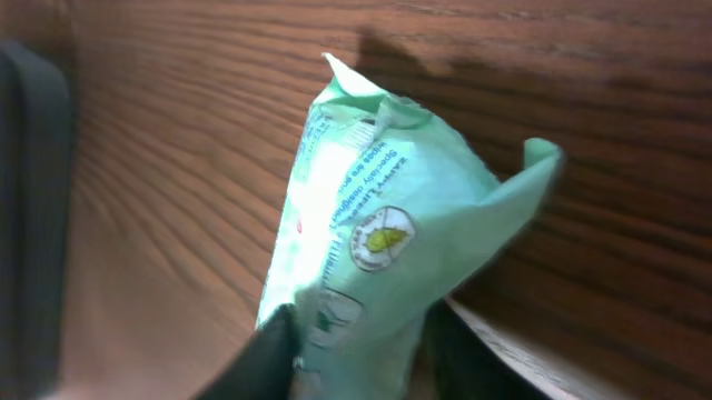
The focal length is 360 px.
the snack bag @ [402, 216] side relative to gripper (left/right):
right
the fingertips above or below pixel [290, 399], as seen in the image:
above
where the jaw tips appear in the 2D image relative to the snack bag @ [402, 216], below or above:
below
